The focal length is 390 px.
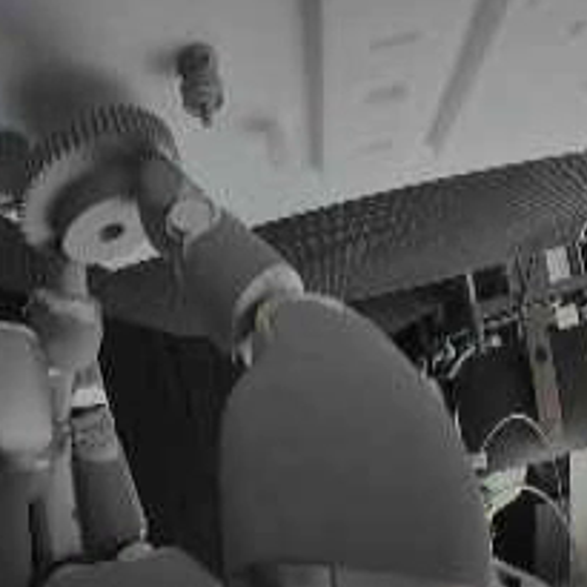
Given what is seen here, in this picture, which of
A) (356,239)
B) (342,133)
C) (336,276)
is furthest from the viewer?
(336,276)

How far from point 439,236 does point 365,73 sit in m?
0.298

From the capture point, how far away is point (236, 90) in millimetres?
139

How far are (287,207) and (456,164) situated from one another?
0.369 feet

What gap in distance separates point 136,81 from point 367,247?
0.999 feet

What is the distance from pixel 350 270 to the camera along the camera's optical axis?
1.548 ft

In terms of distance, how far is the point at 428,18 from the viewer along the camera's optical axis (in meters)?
0.120

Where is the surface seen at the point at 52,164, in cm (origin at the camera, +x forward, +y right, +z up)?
(9.8, -7.0, 3.3)

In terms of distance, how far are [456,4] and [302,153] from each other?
0.097 m

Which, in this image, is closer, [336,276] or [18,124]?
[18,124]

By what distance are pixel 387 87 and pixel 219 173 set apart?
89mm

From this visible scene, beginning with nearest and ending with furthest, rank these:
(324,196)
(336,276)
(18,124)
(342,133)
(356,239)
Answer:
(18,124)
(342,133)
(324,196)
(356,239)
(336,276)

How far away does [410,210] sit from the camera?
1.048 feet

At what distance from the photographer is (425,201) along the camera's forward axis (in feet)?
1.002

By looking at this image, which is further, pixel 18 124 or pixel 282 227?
pixel 282 227

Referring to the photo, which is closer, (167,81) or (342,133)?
(167,81)

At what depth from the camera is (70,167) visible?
103mm

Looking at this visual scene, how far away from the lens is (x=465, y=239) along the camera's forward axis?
0.437 m

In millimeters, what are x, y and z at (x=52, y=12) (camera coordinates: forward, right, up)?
(82, -60, 65)

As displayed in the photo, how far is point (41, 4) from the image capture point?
7.8 centimetres

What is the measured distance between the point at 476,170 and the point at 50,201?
0.258 m

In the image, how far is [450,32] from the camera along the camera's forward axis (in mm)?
129

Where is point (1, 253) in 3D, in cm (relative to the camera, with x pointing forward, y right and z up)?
(20.1, -18.7, 2.5)
